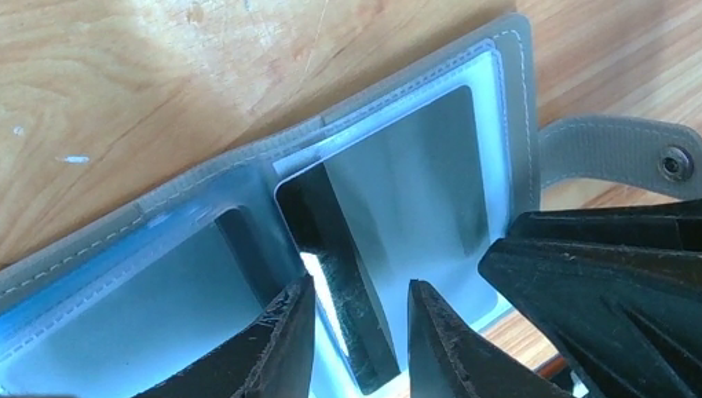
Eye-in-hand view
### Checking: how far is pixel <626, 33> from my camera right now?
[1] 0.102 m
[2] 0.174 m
[2]

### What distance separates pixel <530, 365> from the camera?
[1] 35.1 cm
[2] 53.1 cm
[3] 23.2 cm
[3]

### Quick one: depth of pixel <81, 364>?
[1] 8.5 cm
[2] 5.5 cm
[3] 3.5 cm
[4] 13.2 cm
[4]

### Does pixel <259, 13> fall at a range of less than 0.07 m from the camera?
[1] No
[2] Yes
[1]

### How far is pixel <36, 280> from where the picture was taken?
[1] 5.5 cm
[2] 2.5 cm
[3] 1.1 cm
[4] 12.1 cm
[4]

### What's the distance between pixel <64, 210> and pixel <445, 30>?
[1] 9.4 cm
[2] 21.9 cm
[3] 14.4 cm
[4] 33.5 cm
[1]

